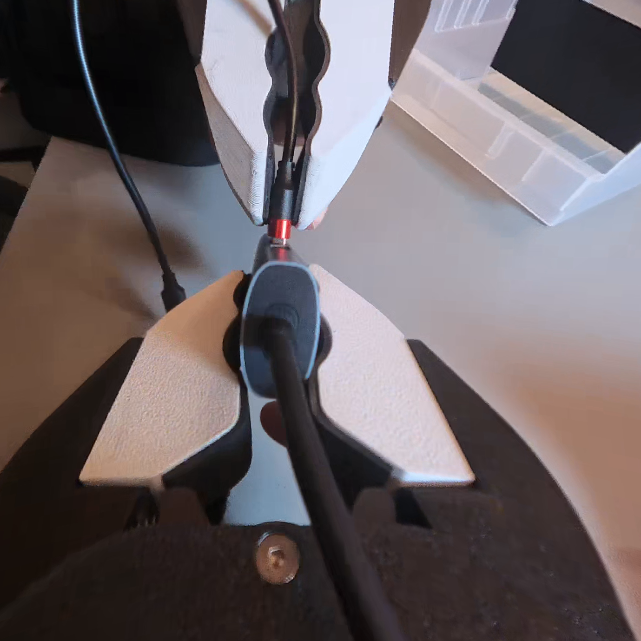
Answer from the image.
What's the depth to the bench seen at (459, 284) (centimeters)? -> 24.7 centimeters.
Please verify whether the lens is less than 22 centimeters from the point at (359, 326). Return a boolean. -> True
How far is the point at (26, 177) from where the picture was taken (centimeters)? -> 31.6 centimeters.
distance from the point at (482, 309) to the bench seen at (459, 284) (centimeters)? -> 2.0 centimeters.
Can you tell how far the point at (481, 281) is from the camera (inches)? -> 9.9 inches.
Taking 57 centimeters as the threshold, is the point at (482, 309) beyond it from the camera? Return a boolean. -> False
